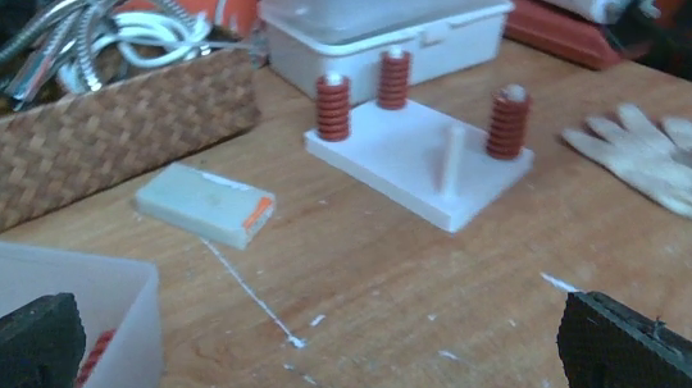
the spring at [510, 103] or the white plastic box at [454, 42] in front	the spring
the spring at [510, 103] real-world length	62 millimeters
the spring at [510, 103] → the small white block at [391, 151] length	102 millimeters
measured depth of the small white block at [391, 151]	424 millimeters
